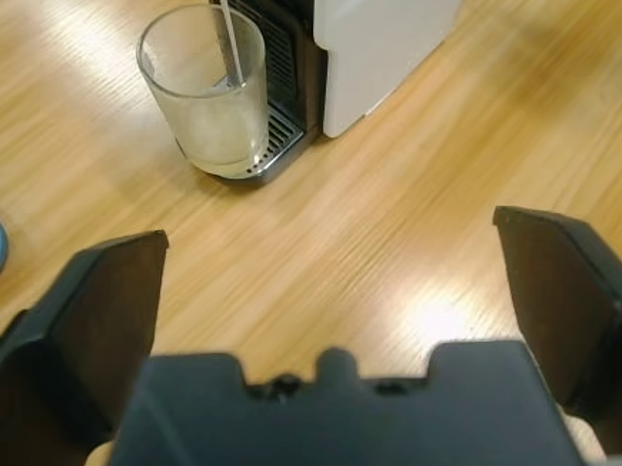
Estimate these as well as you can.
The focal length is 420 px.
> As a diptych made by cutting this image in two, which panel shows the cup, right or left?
left
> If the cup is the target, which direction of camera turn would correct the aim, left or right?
left
